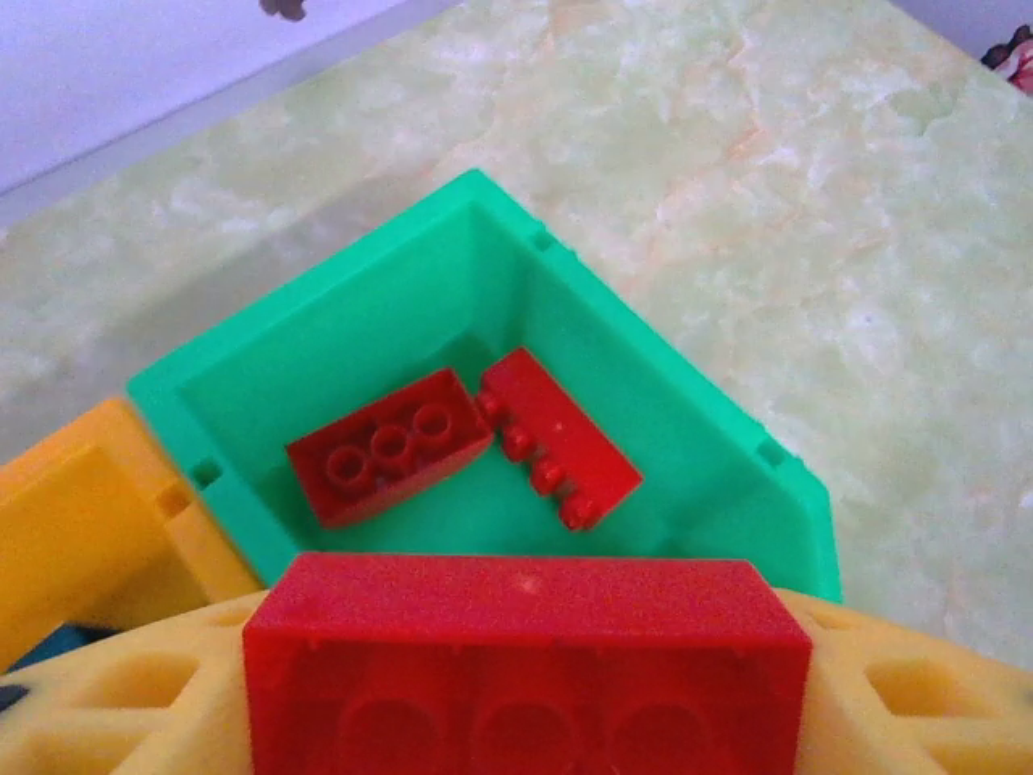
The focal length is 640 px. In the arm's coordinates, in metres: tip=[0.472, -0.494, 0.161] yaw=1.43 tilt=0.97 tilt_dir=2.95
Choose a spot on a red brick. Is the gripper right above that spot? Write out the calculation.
Red brick: at (526, 646)
Spot straight below the gripper: (523, 585)
Offset right in the picture ≈ -0.002 m
Offset up in the picture ≈ -0.011 m
Picture right, in the arm's axes = (cos(yaw), sin(yaw)) = (cos(1.43), sin(1.43)) = (0.140, 0.990)
Picture up, in the arm's axes = (-sin(yaw), cos(yaw)) = (-0.990, 0.140)
Move = offset right · picture right + offset up · picture up = -0.002 · (0.140, 0.990) + (-0.011) · (-0.990, 0.140) = (0.011, -0.004) m
Goal = tip + move = (0.472, -0.494) + (0.011, -0.004) = (0.483, -0.498) m
Distance to move = √(0.011² + (-0.004)²) = 0.012 m
Lined up (within 0.02 m)? 0.012 < 0.02, so yes
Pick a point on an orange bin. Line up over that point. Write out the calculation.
Orange bin: at (97, 517)
Spot straight below the gripper: (523, 585)
Offset right in the picture ≈ -0.113 m
Offset up in the picture ≈ 0.027 m
Picture right, in the arm's axes = (cos(yaw), sin(yaw)) = (cos(1.43), sin(1.43)) = (0.140, 0.990)
Picture up, in the arm's axes = (-sin(yaw), cos(yaw)) = (-0.990, 0.140)
Move = offset right · picture right + offset up · picture up = -0.113 · (0.140, 0.990) + 0.027 · (-0.990, 0.140) = (-0.043, -0.108) m
Goal = tip + move = (0.472, -0.494) + (-0.043, -0.108) = (0.429, -0.602) m
Distance to move = √((-0.043)² + (-0.108)²) = 0.116 m
Lined up already (within 0.02 m)? 0.116 ≥ 0.02, so no
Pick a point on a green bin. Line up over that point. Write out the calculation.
Green bin: at (678, 396)
Spot straight below the gripper: (523, 585)
Offset right in the picture ≈ 0.046 m
Offset up in the picture ≈ 0.061 m
Picture right, in the arm's axes = (cos(yaw), sin(yaw)) = (cos(1.43), sin(1.43)) = (0.140, 0.990)
Picture up, in the arm's axes = (-sin(yaw), cos(yaw)) = (-0.990, 0.140)
Move = offset right · picture right + offset up · picture up = 0.046 · (0.140, 0.990) + 0.061 · (-0.990, 0.140) = (-0.054, 0.054) m
Goal = tip + move = (0.472, -0.494) + (-0.054, 0.054) = (0.418, -0.440) m
Distance to move = √((-0.054)² + 0.054²) = 0.076 m
Lined up already (within 0.02 m)? 0.076 ≥ 0.02, so no
